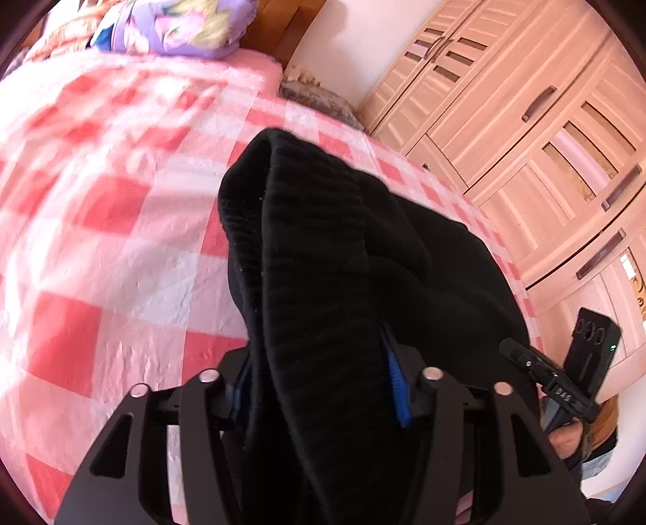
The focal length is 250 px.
Range to the spot at pixel column 304, row 126?
(A) 54.2 centimetres
(B) 86.2 centimetres
(C) 34.1 centimetres
(D) 137.2 centimetres
C
Between the spot at pixel column 343, row 453 and the spot at pixel column 390, row 104, which is further from where the shot was taken?
(A) the spot at pixel column 343, row 453
(B) the spot at pixel column 390, row 104
B
Depth estimate for the spot at pixel column 260, row 122, please.
(A) 28.9 centimetres
(B) 58.3 centimetres
(C) 41.0 centimetres
A
